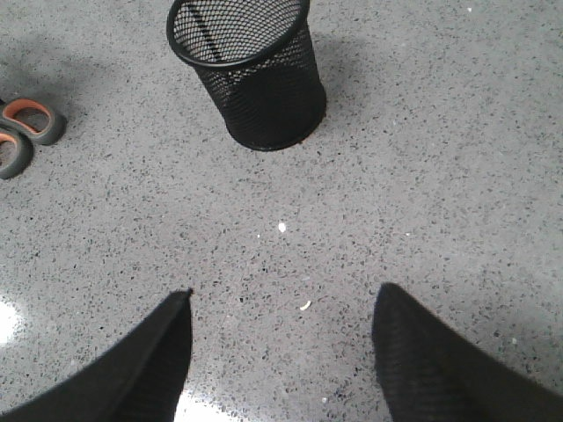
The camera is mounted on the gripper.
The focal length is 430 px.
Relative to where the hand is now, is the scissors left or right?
left
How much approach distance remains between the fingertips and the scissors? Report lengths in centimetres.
28.6
